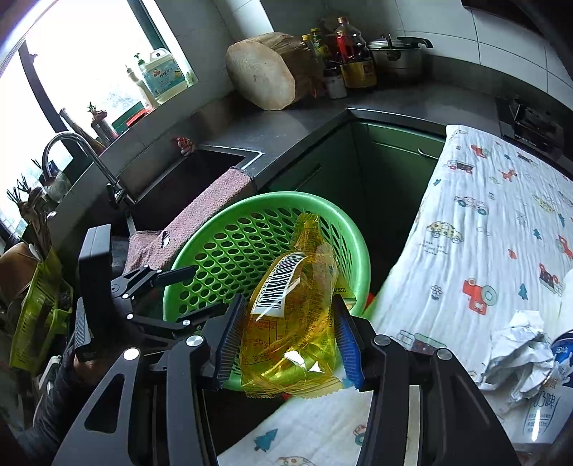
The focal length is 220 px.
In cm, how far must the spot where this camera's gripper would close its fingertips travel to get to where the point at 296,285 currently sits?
2.8

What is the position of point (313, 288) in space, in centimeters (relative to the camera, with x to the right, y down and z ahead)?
(1.4, 2.2, 11.0)

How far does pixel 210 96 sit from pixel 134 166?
16.08 inches

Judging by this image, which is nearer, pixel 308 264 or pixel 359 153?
pixel 308 264

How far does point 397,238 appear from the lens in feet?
2.586

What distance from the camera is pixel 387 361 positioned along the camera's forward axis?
0.063 metres

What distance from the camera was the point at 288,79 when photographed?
51.0 centimetres

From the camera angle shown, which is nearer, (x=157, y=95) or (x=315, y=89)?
(x=315, y=89)

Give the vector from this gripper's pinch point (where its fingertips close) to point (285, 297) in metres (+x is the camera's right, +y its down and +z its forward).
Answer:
(-0.001, -0.011, -0.027)

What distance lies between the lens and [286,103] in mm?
615

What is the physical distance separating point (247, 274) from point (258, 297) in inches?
12.38

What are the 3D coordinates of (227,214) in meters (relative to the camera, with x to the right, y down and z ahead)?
(-0.092, -0.048, 0.339)

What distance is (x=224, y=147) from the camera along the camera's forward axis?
613 millimetres

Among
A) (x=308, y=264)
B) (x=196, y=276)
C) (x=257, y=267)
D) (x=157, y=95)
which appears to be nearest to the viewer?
(x=308, y=264)

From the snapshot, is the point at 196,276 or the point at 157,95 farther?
the point at 157,95

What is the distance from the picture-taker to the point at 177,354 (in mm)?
67

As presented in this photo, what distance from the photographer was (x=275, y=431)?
0.481ft

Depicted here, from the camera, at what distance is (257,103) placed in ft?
2.393

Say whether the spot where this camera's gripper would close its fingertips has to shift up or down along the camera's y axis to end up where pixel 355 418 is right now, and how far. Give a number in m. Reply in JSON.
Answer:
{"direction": "down", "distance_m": 0.110}

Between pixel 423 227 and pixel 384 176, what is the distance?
477 mm

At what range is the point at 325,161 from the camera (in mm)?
563

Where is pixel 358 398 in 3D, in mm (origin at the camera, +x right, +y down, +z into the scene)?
(62, 131, 147)

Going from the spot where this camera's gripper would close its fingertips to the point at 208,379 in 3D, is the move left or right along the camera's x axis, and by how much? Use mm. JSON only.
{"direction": "left", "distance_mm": 28}

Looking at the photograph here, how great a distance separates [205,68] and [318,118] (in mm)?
565

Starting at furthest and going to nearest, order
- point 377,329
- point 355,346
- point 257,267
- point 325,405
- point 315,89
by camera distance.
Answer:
point 315,89 → point 257,267 → point 377,329 → point 325,405 → point 355,346

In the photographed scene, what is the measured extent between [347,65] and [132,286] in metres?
0.807

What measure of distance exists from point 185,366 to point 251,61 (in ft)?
2.636
